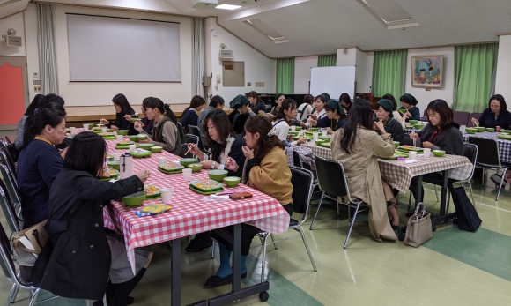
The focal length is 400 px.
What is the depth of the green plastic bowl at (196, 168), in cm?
307.5
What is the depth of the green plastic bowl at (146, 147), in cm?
412.5
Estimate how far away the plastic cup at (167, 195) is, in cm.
228.3
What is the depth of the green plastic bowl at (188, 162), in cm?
328.5
